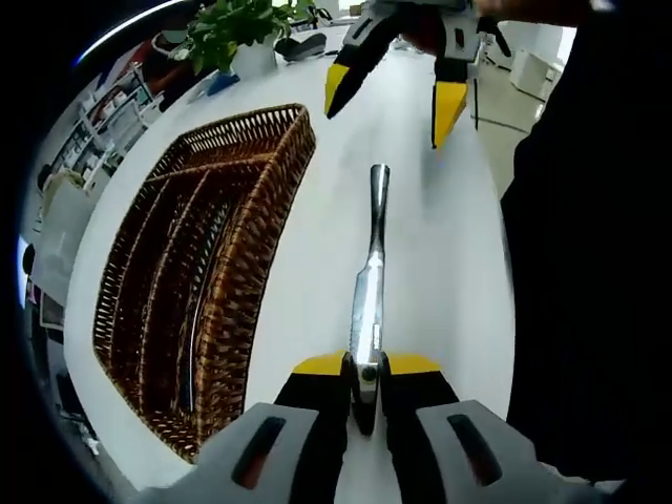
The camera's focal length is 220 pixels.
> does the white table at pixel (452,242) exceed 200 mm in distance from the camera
No
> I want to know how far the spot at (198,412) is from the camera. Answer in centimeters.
In camera coordinates, the spot at (198,412) has a depth of 8.6 cm.
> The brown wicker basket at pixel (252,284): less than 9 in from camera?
Yes
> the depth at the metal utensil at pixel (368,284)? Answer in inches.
From the viewpoint of this photo, the metal utensil at pixel (368,284) is 6.0 in away.
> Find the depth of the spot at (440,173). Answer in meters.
Along the camera's viewing axis, the spot at (440,173) is 0.200 m out.
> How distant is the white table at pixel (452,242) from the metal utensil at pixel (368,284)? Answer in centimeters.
The vector from the metal utensil at pixel (368,284) to the white table at pixel (452,242) has a length of 7.9 cm.
